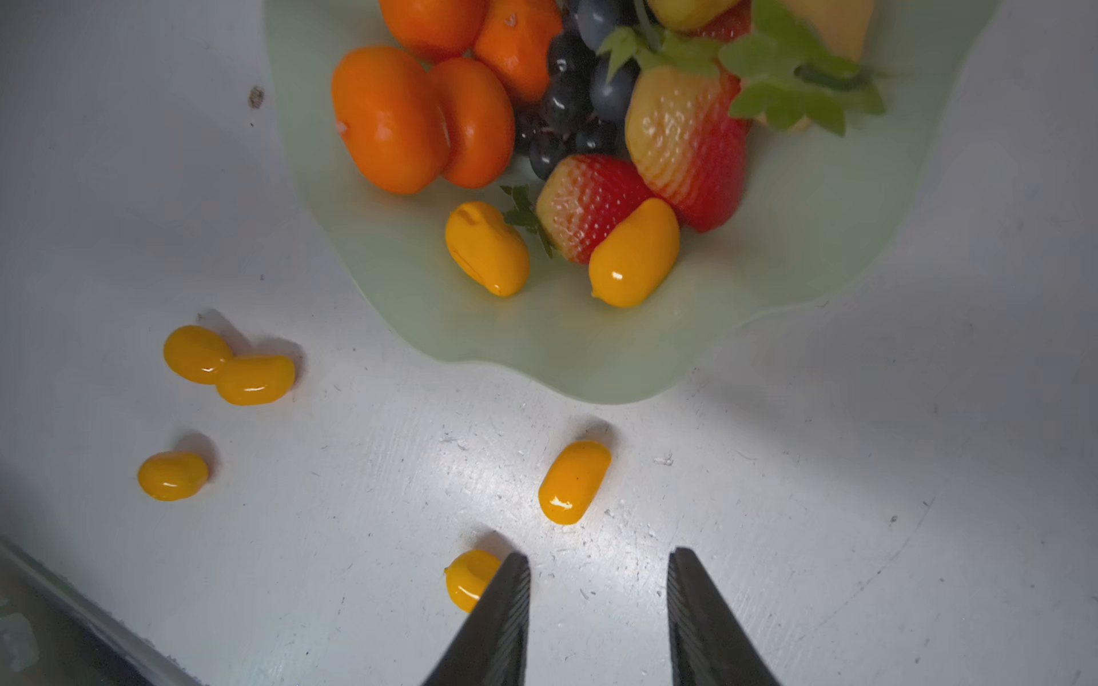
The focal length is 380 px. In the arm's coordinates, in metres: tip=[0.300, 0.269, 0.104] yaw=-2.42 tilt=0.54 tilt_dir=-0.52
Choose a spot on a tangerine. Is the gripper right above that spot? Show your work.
Tangerine: pixel (390, 120)
Going straight down, the gripper lands at: (604, 479)
Offset right in the image ≈ -0.067 m
Offset up in the image ≈ 0.123 m
Image right, in the arm's axes = (cos(yaw), sin(yaw)) = (cos(-2.42), sin(-2.42)) = (-0.751, -0.661)
Image up, in the arm's axes = (-sin(yaw), cos(yaw)) = (0.661, -0.751)
Move = offset right * image right + offset up * image up = -0.067 * (-0.751, -0.661) + 0.123 * (0.661, -0.751) = (0.132, -0.048) m
Target = tip + move = (0.300, 0.269) + (0.132, -0.048) = (0.432, 0.221) m
Length of the move = sqrt(0.132^2 + (-0.048)^2) = 0.140 m
Lined up (within 0.02 m)? 0.140 >= 0.02, so no
